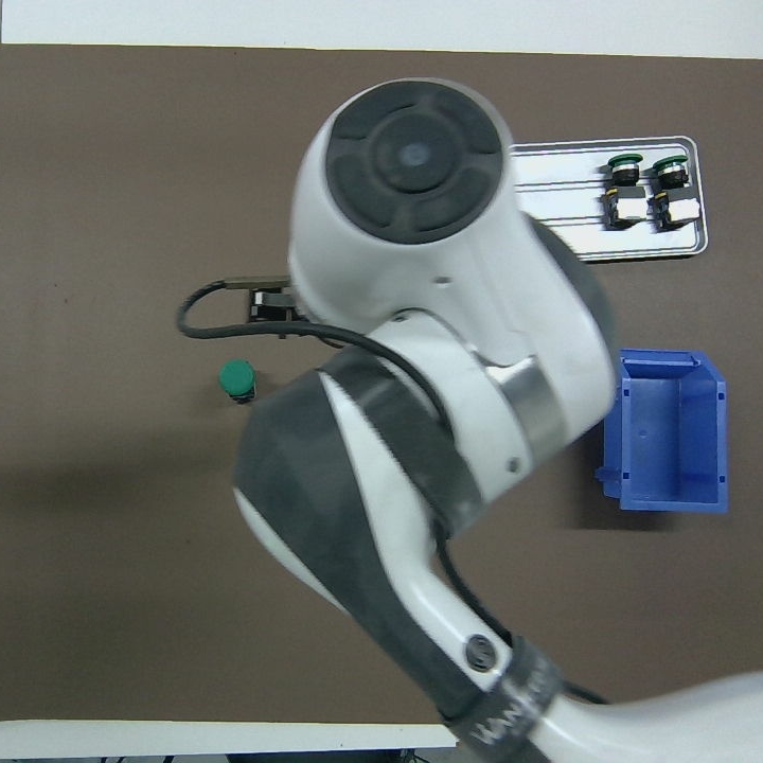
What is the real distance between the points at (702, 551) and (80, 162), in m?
0.87
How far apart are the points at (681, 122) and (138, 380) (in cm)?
72.5
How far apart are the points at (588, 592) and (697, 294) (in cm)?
37.4
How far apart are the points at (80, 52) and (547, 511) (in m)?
0.78
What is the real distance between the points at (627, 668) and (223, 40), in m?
0.88
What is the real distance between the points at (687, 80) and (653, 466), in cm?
47.3
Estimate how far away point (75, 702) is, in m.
0.82
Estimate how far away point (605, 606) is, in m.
0.84
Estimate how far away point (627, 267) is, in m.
0.87
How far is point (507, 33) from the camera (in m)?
0.89
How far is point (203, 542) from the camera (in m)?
0.84
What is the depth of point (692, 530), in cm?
84.0
